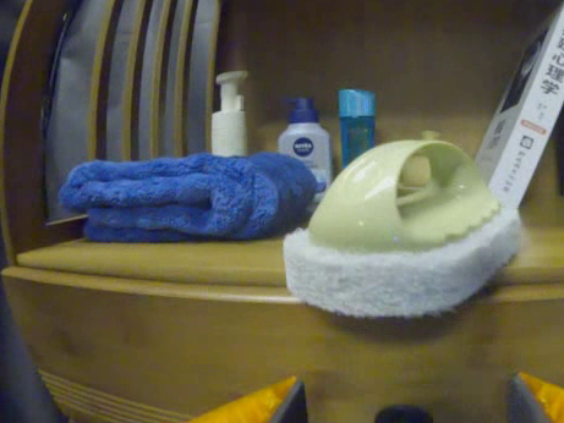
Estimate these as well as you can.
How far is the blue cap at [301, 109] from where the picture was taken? 0.45 m
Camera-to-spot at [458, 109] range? 0.46 m
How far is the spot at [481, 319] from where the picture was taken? 0.14 m
